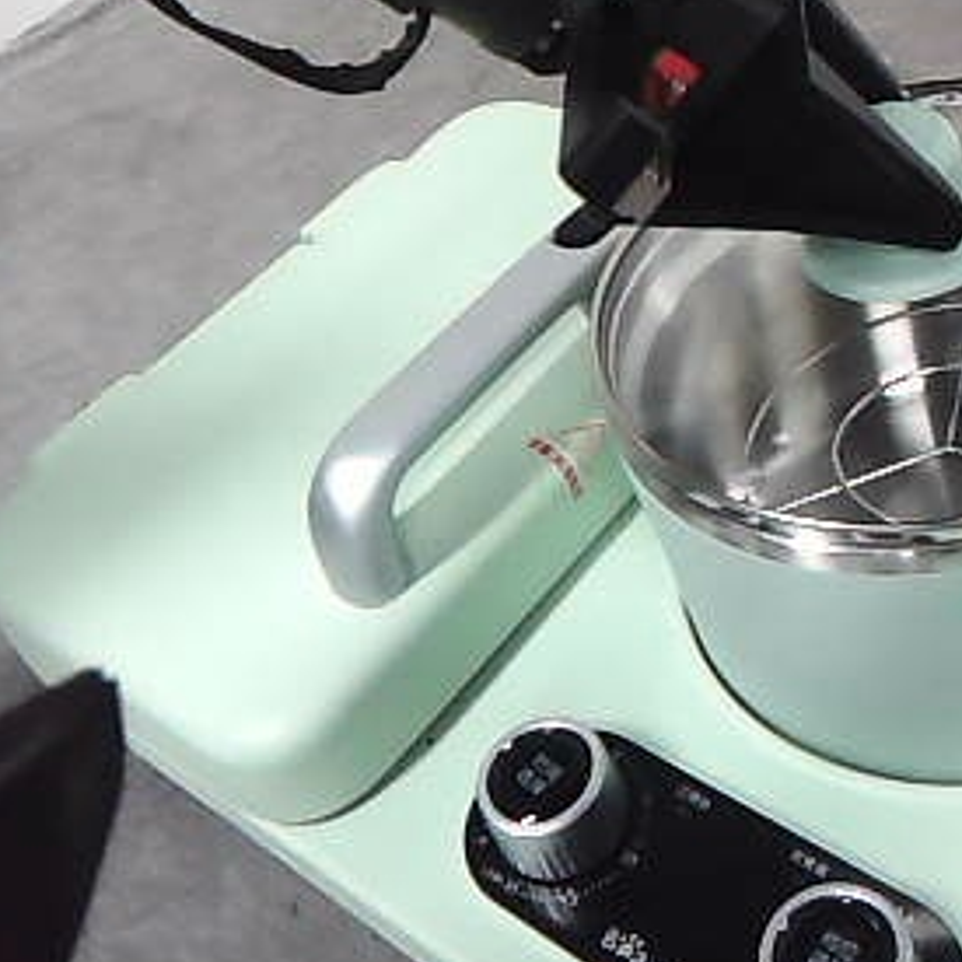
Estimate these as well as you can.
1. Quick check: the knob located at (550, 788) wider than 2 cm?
Yes.
